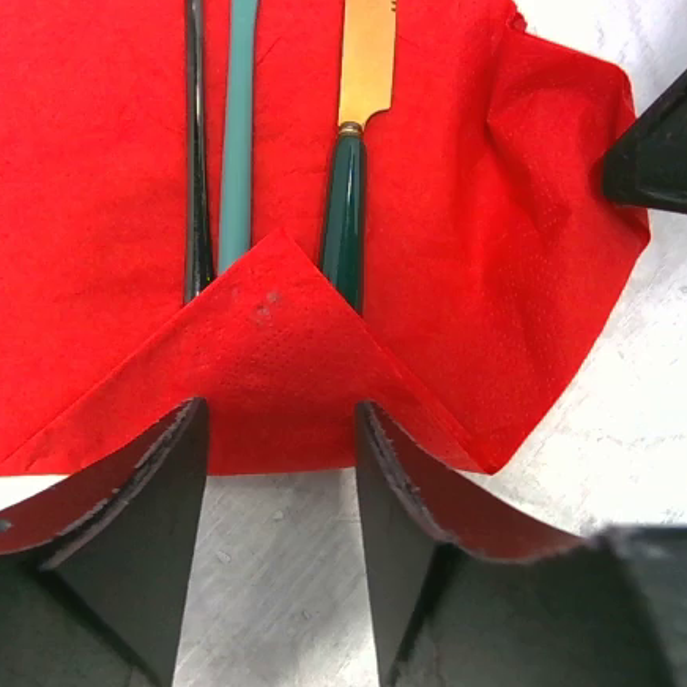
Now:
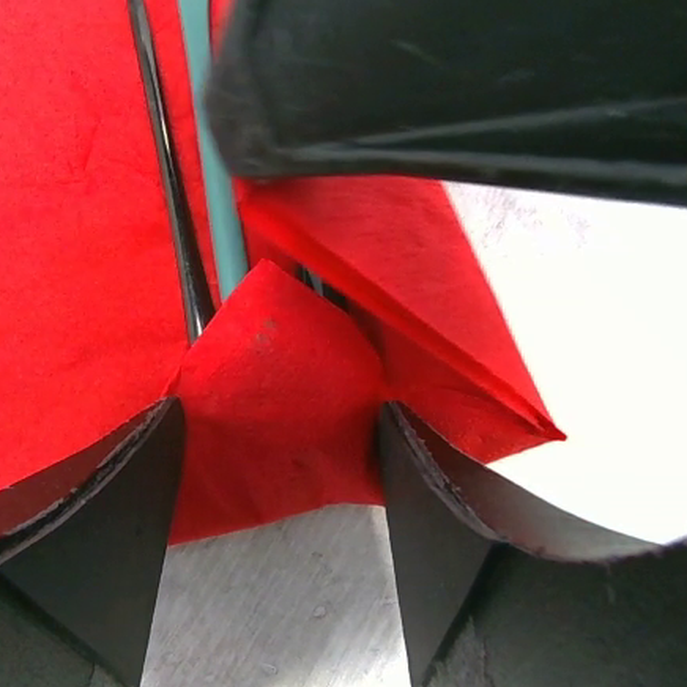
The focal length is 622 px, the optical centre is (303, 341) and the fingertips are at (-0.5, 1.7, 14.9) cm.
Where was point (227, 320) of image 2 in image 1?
[229, 285]
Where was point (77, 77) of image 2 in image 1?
[128, 36]
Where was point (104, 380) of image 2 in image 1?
[102, 313]
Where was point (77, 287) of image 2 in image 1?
[92, 227]
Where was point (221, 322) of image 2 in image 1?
[223, 286]
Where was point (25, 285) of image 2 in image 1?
[46, 219]
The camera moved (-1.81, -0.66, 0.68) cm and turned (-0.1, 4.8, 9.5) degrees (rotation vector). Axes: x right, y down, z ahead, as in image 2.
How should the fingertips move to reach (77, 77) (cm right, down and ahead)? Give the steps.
In image 1: (128, 36)
Lens distortion: small
Without the rotation = (128, 36) rotated by (0.1, -4.8, -9.5) degrees = (20, 64)
Disparity in x = 20 - 77 = -57 px
Pixels from centre = 20 - 303 = -283 px
Depth = (focal length * move right - pixels from centre * move ahead) / disparity = (622 * (-1.81) - (-283) * 0.68) / (-57) = (-1125.82 - (-192.44)) / (-57) = -933.38 / (-57) = 16.4 cm
Right of the camera = (x - centre x) * depth / focal length = (77 - 303) * 16.4 / 622 = -6.0 cm
Down from the camera = (y - centre y) * depth / focal length = (77 - 341) * 16.4 / 622 = -7.0 cm
Offset = (right, down, depth) - fingertips = (-6.0, -7.0, 16.4) - (-0.5, 1.7, 14.9) = (-5.5, -8.7, 1.5) cm
Would the fingertips close on that exact spot? no
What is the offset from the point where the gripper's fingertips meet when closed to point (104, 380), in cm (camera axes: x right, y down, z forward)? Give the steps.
In image 1: (102, 313)
Lens distortion: small
Without the rotation = (102, 313) rotated by (0.1, -4.8, -9.5) degrees = (41, 350)
Disparity in x = 41 - 104 = -63 px
Pixels from centre = 41 - 303 = -262 px
Depth = (focal length * move right - pixels from centre * move ahead) / disparity = (622 * (-1.81) - (-262) * 0.68) / (-63) = (-1125.82 - (-178.16)) / (-63) = -947.66 / (-63) = 15.0 cm
Right of the camera = (x - centre x) * depth / focal length = (104 - 303) * 15.0 / 622 = -4.8 cm
Down from the camera = (y - centre y) * depth / focal length = (380 - 341) * 15.0 / 622 = 0.9 cm
Offset = (right, down, depth) - fingertips = (-4.8, 0.9, 15.0) - (-0.5, 1.7, 14.9) = (-4.3, -0.8, 0.1) cm
Would the fingertips close on that exact spot? maybe
